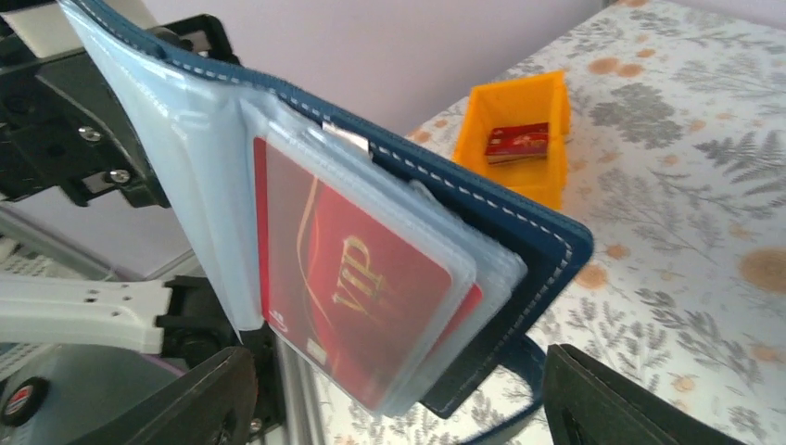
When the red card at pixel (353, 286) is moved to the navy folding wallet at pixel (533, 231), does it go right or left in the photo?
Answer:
right
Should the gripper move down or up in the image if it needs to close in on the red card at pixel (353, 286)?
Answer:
up
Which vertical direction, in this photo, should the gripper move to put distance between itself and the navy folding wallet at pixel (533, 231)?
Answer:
down
